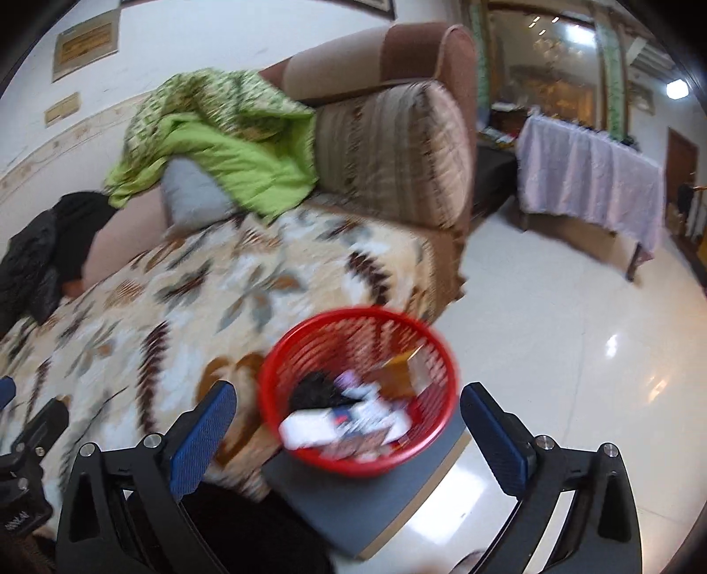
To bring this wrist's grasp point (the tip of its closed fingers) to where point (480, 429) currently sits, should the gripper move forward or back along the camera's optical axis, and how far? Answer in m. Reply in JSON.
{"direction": "back", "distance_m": 0.046}

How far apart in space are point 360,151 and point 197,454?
665mm

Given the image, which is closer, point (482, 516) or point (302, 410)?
point (302, 410)

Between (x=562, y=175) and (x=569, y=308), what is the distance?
952 mm

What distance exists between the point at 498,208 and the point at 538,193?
406mm

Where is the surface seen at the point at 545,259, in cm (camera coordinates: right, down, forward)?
(111.9, -25.9, 123.8)

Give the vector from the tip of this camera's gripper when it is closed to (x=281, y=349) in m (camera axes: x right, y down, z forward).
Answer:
(-0.078, 0.014, 0.172)

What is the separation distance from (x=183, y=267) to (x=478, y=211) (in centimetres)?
140.6

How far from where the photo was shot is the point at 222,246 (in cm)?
56.9

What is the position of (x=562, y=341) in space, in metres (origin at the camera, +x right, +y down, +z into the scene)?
(0.826, 0.139, 0.808)

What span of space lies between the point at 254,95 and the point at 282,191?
333mm

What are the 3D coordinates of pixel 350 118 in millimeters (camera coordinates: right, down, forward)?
(4, -480, 580)

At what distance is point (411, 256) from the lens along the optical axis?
487 mm

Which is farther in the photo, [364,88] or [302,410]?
[364,88]

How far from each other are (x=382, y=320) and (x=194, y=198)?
0.635 meters

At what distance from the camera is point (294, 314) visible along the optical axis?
367 millimetres

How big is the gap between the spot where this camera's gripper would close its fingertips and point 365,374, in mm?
255

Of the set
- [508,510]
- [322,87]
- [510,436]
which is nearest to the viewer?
[510,436]

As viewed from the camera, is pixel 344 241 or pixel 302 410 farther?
pixel 344 241

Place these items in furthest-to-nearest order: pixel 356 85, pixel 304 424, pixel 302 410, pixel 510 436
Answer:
pixel 356 85, pixel 302 410, pixel 304 424, pixel 510 436

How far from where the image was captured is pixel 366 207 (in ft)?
2.032

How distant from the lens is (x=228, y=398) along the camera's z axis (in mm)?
97

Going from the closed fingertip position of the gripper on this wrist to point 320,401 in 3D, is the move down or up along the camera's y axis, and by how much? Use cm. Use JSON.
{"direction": "down", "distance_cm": 7.0}

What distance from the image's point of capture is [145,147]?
561 millimetres

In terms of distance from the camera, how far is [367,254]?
0.467m

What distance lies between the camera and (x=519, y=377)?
725 mm

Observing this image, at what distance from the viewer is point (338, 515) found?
297mm
